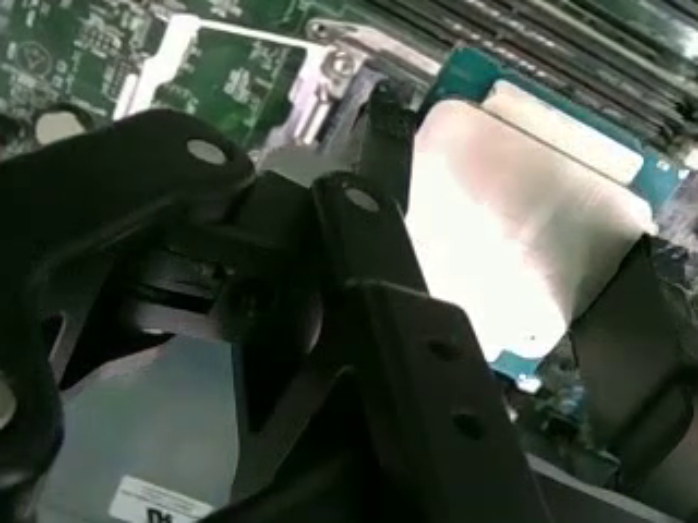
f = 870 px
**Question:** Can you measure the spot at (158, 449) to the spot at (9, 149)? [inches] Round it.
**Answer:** 5in

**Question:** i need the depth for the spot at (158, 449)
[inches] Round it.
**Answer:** 11in

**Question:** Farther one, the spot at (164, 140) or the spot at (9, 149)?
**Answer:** The spot at (9, 149)

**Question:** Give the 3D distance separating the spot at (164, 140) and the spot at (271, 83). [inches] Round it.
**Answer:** 8in

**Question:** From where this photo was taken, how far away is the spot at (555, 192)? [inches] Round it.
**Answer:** 6in

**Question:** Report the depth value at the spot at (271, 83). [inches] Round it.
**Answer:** 12in

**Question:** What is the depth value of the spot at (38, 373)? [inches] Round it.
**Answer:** 3in

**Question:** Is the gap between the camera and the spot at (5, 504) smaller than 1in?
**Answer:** Nope

